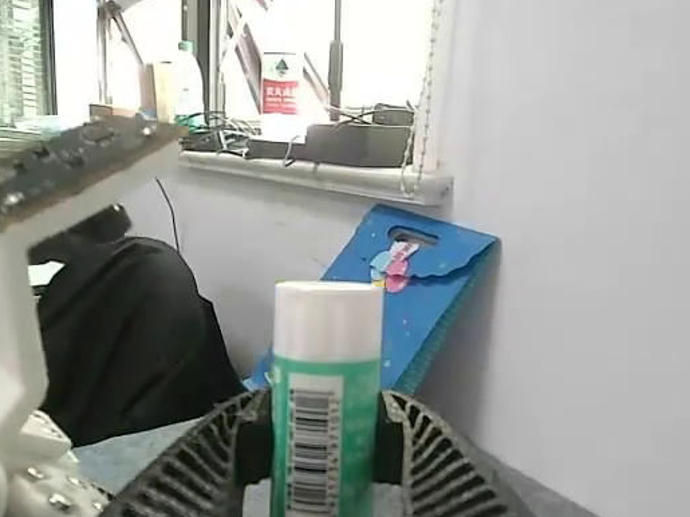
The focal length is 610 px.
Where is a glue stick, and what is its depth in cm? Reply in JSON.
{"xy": [326, 352], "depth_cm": 11.4}
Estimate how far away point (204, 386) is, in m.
0.859
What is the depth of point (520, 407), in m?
0.579
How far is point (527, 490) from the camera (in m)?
0.531
